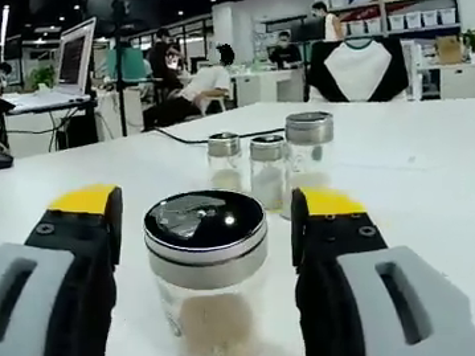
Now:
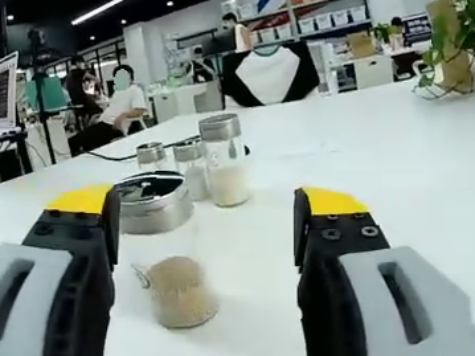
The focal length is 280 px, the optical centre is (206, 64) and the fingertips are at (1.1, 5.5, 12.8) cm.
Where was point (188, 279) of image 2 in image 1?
[229, 329]
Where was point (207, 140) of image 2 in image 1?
[293, 142]
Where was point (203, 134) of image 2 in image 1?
[288, 132]
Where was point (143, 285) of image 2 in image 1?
[172, 331]
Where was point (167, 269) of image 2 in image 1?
[206, 309]
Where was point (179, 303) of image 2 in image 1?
[210, 350]
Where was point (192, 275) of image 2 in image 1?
[236, 318]
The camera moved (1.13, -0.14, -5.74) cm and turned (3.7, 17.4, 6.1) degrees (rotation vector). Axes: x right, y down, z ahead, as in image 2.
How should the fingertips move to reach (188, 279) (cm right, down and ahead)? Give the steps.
Same point in image 1: (229, 329)
Lens distortion: too large to triangulate
Depth ≈ 14.3 cm
Right of the camera ≈ -1.2 cm
Down from the camera ≈ 14.1 cm
Offset = (right, down, depth) − fingertips = (-1.2, 14.1, 14.3) − (1.1, 5.5, 12.8) = (-2.3, 8.6, 1.5) cm
If I closed now, would that point be between the fingertips? no
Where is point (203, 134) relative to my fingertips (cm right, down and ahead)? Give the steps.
Same point in image 1: (288, 132)
Lens distortion: too large to triangulate
Depth ≈ 35.2 cm
Right of the camera ≈ -0.4 cm
Down from the camera ≈ 9.0 cm
Offset = (right, down, depth) − fingertips = (-0.4, 9.0, 35.2) − (1.1, 5.5, 12.8) = (-1.5, 3.5, 22.4) cm
If I closed now, would that point be between the fingertips? no
